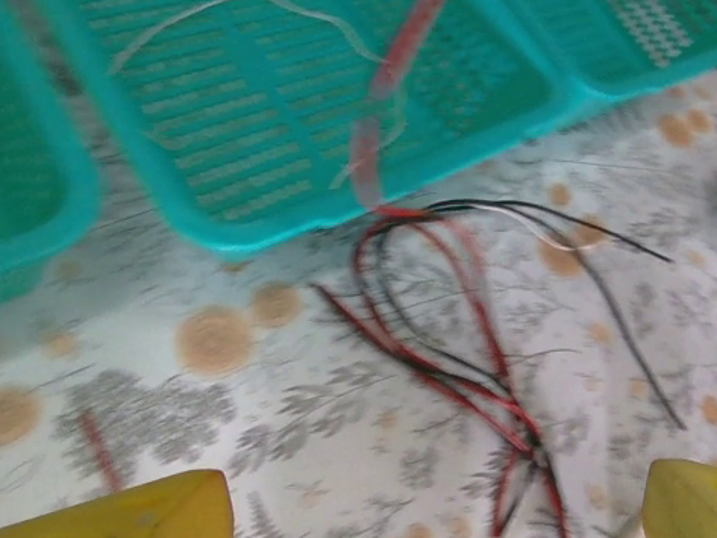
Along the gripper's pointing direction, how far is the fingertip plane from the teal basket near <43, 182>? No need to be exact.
0.19 meters
